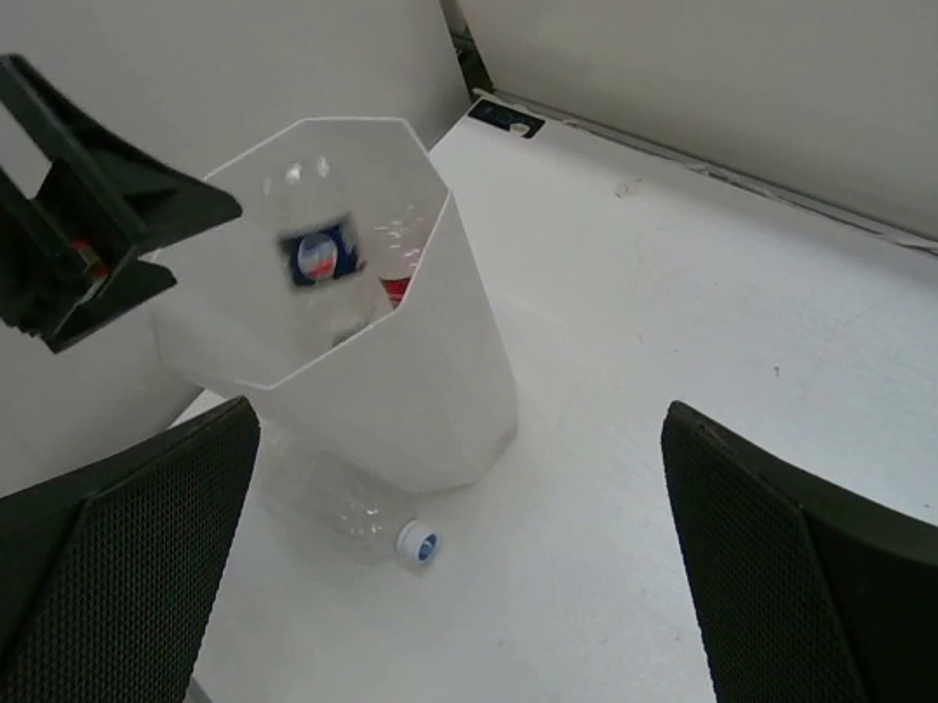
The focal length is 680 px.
### Does the bin at <383, 383> lie closer than 23 inches to the tips of the claw?
A) Yes
B) No
A)

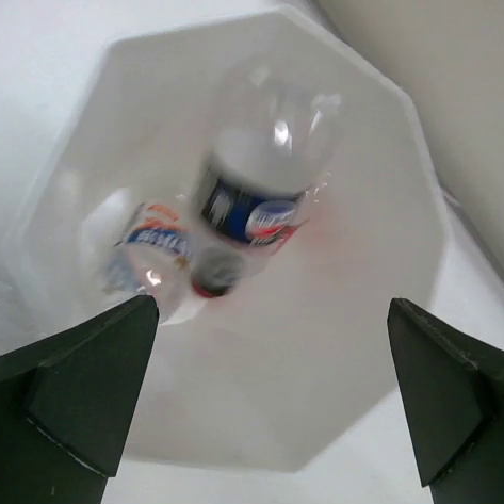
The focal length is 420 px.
### Does the blue label at <256, 192> lie closer than 14 inches to the tips of the claw?
A) No
B) Yes
B)

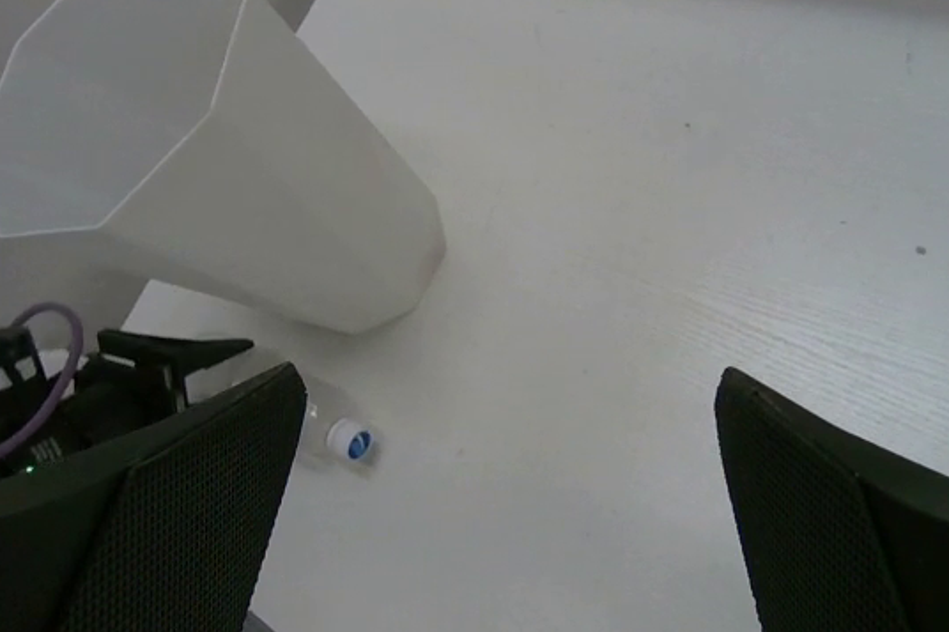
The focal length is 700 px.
### Does the bin at <236, 186> lie closer than 18 inches to the tips of the claw?
A) Yes
B) No
A)

